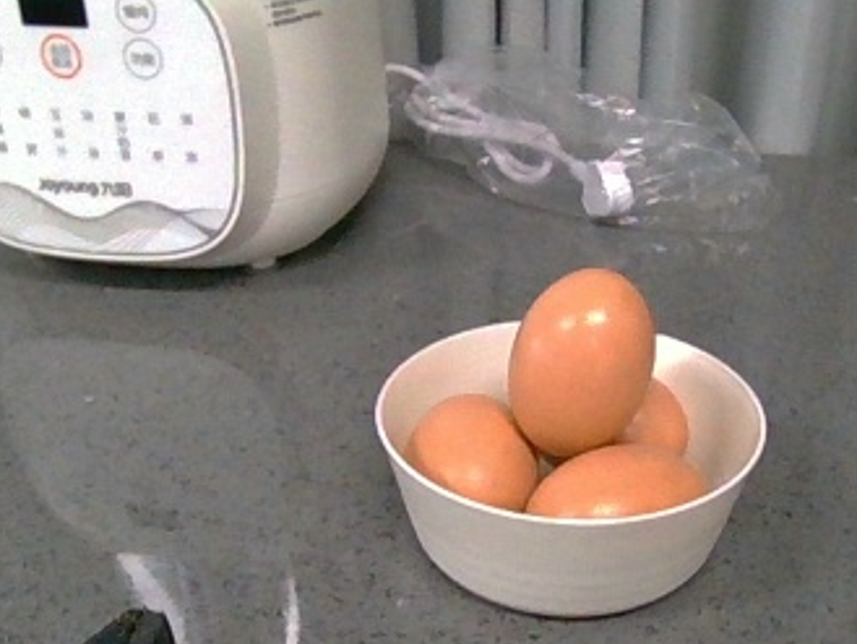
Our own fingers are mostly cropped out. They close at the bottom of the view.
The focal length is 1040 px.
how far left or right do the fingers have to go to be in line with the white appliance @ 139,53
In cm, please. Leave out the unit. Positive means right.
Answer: -16
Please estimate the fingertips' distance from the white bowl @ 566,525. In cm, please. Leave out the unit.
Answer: 17
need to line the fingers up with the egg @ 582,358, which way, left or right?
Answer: right
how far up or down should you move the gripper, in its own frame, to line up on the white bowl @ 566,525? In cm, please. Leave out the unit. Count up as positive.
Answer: -9
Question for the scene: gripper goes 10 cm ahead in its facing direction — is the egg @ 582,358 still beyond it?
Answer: yes
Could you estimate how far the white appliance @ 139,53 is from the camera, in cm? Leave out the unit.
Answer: 43
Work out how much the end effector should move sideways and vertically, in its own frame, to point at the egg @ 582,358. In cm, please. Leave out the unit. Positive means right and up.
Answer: 2, -7
